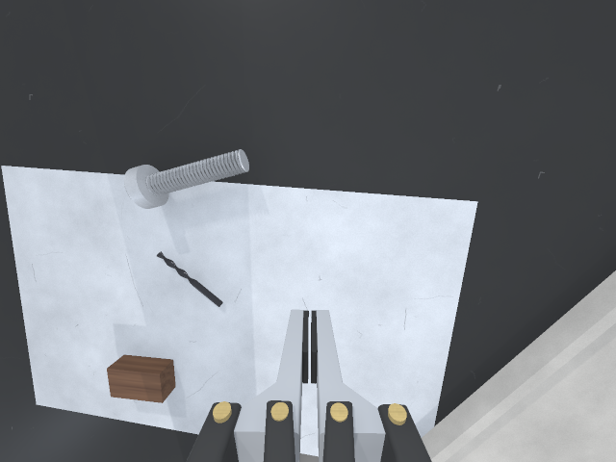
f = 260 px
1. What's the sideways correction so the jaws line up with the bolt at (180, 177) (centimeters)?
8.8 centimetres to the left.
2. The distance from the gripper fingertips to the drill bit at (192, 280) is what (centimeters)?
13.6 centimetres.
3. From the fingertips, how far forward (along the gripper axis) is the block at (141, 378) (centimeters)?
6.3 centimetres.
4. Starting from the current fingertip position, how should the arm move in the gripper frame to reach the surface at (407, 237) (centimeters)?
7.0 centimetres to the right / 0.6 centimetres up / 8.3 centimetres forward.
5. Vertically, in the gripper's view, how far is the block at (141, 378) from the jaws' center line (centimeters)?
11.5 centimetres down.
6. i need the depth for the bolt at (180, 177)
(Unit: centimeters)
17.4 centimetres.
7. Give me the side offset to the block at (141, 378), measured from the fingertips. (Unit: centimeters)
14.0 centimetres to the left.
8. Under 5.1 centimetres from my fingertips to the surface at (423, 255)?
No.
